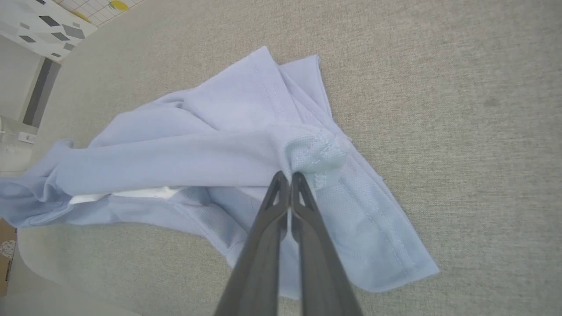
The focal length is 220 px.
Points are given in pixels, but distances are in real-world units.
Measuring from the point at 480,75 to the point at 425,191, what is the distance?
3.36 inches

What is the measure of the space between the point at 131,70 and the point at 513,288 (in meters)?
0.43

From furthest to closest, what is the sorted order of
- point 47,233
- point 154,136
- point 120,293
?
point 47,233 > point 120,293 > point 154,136

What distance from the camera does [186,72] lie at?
0.24 metres

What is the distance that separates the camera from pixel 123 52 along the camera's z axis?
0.32 metres

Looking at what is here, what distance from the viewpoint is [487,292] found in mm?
123

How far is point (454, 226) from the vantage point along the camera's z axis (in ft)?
0.43

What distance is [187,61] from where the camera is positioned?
0.25 meters

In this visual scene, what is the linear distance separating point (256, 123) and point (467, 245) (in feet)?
0.54

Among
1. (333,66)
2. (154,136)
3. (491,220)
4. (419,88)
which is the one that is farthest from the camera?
(154,136)

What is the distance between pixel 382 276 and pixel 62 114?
0.51 meters

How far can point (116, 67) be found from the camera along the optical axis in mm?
313

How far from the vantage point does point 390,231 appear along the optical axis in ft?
0.45

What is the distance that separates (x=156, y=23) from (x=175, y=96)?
180mm

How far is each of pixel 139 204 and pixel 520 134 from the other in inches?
11.94

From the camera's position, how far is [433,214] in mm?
137

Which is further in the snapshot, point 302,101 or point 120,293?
point 120,293

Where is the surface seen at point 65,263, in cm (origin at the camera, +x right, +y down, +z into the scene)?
(-30.5, 15.1, 29.0)

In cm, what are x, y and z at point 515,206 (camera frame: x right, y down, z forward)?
(13.9, 2.9, 12.2)

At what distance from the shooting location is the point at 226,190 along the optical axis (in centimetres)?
18.3

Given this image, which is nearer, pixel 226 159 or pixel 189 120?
pixel 226 159

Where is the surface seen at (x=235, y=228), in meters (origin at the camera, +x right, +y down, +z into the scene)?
(-0.038, 0.060, 0.182)
